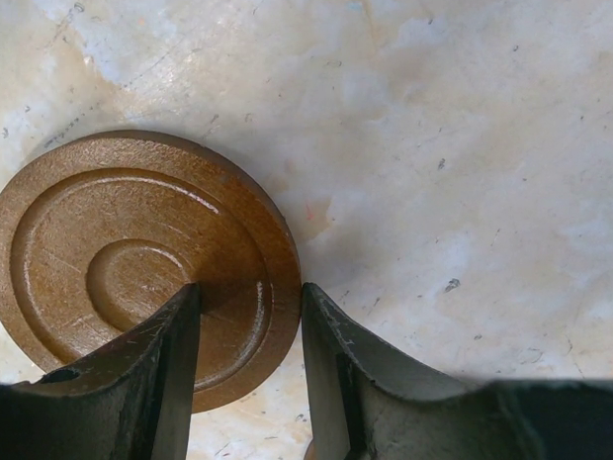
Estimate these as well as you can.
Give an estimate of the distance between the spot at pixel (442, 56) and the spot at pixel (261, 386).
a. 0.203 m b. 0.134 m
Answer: b
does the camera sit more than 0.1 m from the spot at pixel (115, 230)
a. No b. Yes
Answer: b
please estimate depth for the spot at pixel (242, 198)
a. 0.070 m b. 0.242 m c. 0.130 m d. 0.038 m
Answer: c
